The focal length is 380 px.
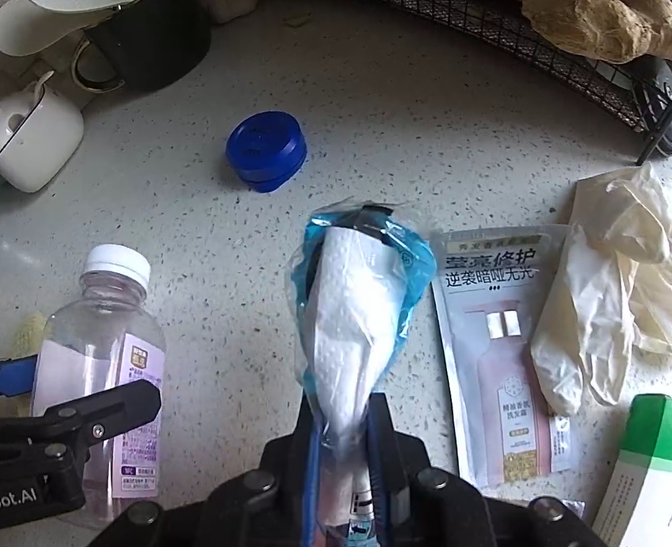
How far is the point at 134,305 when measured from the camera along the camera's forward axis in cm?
16.6

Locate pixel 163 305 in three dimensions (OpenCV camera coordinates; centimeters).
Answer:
(-9.5, 1.6, 19.2)

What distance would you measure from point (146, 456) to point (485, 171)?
0.717 ft

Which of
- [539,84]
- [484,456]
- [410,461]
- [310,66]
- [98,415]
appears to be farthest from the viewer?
[310,66]

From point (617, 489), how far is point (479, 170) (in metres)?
0.173

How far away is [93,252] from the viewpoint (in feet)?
0.535

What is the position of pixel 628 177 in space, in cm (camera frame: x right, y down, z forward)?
(13.5, -4.8, 13.3)

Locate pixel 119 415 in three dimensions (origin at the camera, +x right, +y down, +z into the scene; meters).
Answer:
(-0.082, 0.051, 0.118)

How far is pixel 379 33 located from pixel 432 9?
0.050 m

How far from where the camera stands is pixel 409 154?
0.197 meters

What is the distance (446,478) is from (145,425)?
0.132 m

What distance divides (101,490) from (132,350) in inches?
2.53

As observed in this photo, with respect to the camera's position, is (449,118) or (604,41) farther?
(449,118)

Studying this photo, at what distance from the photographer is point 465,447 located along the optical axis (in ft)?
0.466

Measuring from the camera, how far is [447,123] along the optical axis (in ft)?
0.659

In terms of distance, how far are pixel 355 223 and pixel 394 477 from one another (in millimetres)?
66

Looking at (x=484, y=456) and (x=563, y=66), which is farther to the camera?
(x=563, y=66)

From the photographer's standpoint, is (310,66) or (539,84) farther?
(310,66)

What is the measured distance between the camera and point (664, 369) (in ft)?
0.440

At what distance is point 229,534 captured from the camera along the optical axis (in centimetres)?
5.5

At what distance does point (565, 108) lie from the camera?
7.65 inches

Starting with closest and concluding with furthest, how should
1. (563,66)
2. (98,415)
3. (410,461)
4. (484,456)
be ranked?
(410,461)
(98,415)
(484,456)
(563,66)

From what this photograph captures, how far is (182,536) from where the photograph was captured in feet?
0.193
